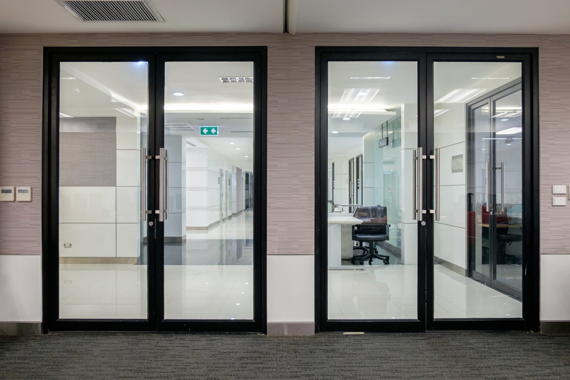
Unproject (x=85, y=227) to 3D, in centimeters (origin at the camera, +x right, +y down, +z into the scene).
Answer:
(-205, 38, 330)

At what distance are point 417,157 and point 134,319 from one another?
3255 mm

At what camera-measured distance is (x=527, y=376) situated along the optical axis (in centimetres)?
240

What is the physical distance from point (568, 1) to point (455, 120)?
4.04 feet

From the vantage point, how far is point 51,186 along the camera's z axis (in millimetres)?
3217

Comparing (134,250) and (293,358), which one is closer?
(293,358)

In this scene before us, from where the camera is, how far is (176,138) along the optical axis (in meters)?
3.28

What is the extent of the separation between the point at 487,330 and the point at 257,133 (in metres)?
3.01

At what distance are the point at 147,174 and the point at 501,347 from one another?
3677 millimetres

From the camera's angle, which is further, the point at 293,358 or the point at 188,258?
the point at 188,258

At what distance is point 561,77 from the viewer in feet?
10.4

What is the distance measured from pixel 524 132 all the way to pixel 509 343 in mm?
2036

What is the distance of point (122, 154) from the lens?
3287mm

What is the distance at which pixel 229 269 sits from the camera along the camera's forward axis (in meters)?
3.57

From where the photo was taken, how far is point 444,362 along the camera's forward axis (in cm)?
260

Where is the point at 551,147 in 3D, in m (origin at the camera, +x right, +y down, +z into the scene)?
(2.62, -0.41, 3.16)

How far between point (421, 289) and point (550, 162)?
1766 millimetres

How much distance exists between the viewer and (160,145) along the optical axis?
3242 mm

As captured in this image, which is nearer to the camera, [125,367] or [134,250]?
[125,367]

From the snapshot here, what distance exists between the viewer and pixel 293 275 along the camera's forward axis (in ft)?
10.4

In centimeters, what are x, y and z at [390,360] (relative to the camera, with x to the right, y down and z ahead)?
(86, 140, 263)
